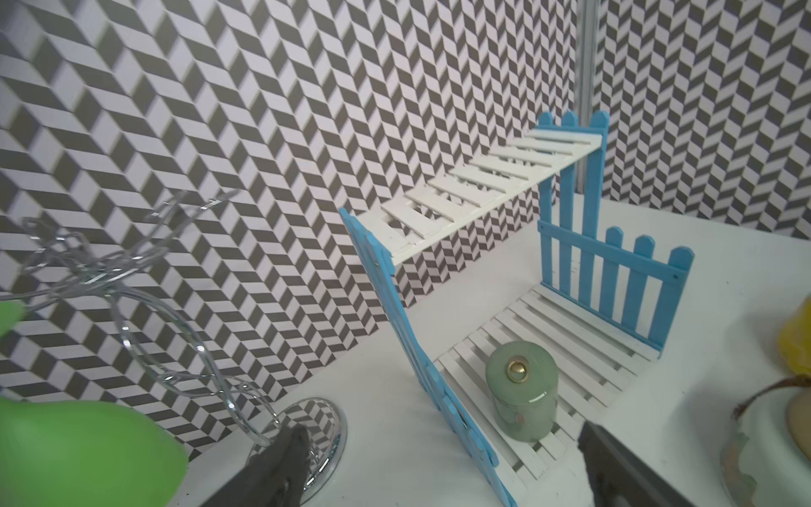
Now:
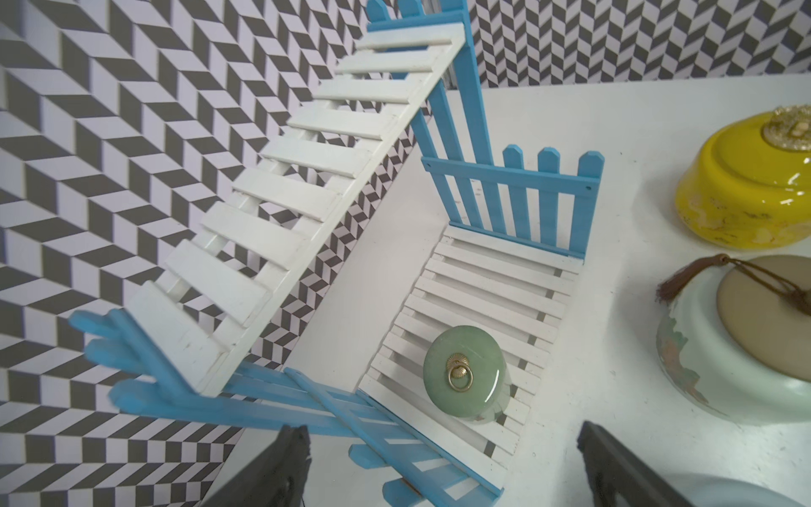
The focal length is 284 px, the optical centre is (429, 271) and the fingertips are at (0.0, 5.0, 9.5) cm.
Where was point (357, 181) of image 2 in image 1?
[507, 195]
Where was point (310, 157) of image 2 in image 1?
[480, 178]
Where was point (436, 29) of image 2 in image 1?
[582, 135]
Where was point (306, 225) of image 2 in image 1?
[469, 206]
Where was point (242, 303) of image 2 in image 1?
[424, 228]
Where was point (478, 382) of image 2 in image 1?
[531, 381]
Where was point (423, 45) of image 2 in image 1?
[570, 141]
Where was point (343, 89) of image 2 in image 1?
[509, 152]
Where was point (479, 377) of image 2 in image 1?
[533, 378]
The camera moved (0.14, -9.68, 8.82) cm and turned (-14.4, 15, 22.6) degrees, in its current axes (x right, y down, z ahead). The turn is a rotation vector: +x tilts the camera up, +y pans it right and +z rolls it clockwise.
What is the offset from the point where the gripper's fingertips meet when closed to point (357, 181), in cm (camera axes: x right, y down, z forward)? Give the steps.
Match in image 1: (507, 195)
Lens distortion: small
With the camera's turn undone = (507, 195) rotated by (14.4, -15, -22.6) degrees = (384, 103)
Shift in y = 103 − 181 = -78 px
Pixels from centre = 103 − 271 = -168 px
Depth = (focal length × move down − pixels from centre × move ahead) / shift = (284 × (-9.68) − (-168) × 8.82) / (-78) = (-2749.12 − (-1481.76)) / (-78) = -1267.36 / (-78) = 16.2 cm
Right of the camera ≈ -4.1 cm
Down from the camera ≈ -4.9 cm
From the fingertips = (right, down, depth) − fingertips = (-4.1, -4.9, 16.2) − (0.0, 5.0, 9.5) = (-4.1, -9.9, 6.7) cm
Would the fingertips close on that exact spot? no
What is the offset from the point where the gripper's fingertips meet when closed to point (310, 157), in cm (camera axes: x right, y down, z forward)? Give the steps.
Match in image 1: (480, 178)
Lens distortion: small
With the camera's turn undone = (480, 178) rotated by (14.4, -15, -22.6) degrees = (348, 91)
Shift in y = 91 − 157 = -66 px
Pixels from centre = 91 − 271 = -180 px
Depth = (focal length × move down − pixels from centre × move ahead) / shift = (284 × (-9.68) − (-180) × 8.82) / (-66) = (-2749.12 − (-1587.6)) / (-66) = -1161.52 / (-66) = 17.6 cm
Right of the camera ≈ -7.5 cm
Down from the camera ≈ -6.7 cm
From the fingertips = (right, down, depth) − fingertips = (-7.5, -6.7, 17.6) − (0.0, 5.0, 9.5) = (-7.5, -11.7, 8.1) cm
Would the fingertips close on that exact spot? no
